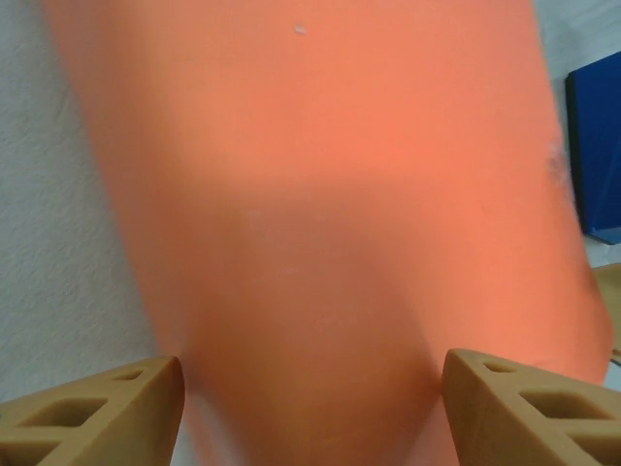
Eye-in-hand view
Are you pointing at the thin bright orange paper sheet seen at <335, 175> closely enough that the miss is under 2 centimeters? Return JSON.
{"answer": false}
